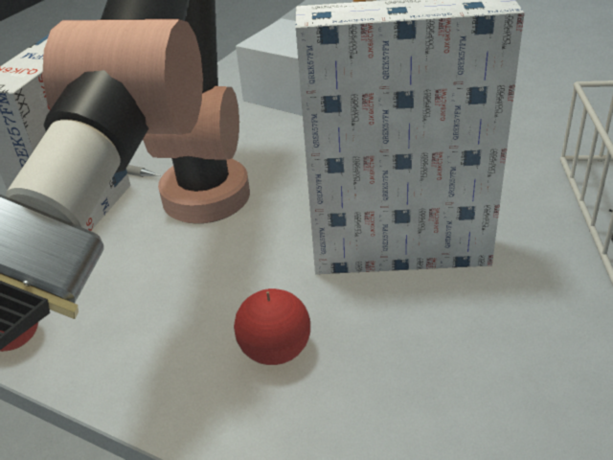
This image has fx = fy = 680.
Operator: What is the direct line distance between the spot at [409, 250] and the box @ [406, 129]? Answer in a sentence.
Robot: The estimated distance from the box @ [406, 129] to the spot at [409, 250] is 14.8 centimetres.
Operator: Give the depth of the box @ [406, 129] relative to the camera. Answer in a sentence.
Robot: Relative to the camera, the box @ [406, 129] sits at a depth of 64.6 centimetres.
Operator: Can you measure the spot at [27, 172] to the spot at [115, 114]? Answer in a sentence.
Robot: The real-world distance between the spot at [27, 172] and the spot at [115, 114] is approximately 7.3 centimetres.
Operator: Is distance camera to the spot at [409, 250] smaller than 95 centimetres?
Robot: Yep
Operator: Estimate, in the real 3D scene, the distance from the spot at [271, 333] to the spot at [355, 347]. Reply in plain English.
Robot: Straight-line distance, the spot at [271, 333] to the spot at [355, 347]: 9.9 centimetres.
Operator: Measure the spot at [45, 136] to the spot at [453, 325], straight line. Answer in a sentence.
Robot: The spot at [45, 136] and the spot at [453, 325] sit about 42.1 centimetres from each other.
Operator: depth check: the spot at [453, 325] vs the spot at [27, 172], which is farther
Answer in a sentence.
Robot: Of the spot at [453, 325] and the spot at [27, 172], the camera is farther from the spot at [453, 325].
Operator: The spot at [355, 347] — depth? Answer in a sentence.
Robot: The estimated depth of the spot at [355, 347] from the camera is 66.8 centimetres.
